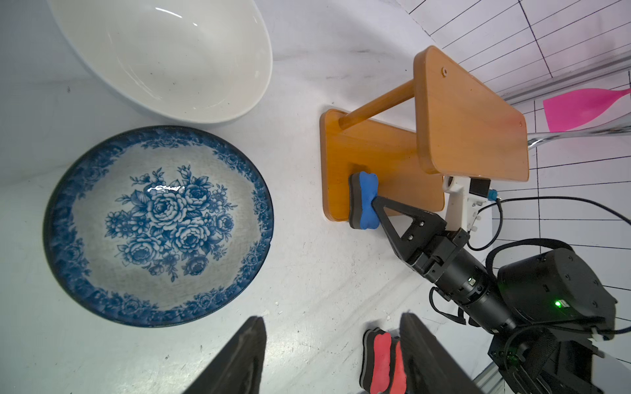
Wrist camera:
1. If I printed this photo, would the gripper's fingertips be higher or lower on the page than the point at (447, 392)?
higher
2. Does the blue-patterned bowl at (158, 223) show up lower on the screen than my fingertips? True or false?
false
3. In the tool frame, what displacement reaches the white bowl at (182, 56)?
left: 4.9 inches; up: 4.1 inches; forward: 6.4 inches
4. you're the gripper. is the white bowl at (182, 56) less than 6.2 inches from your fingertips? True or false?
false
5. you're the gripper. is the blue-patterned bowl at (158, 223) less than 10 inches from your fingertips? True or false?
true
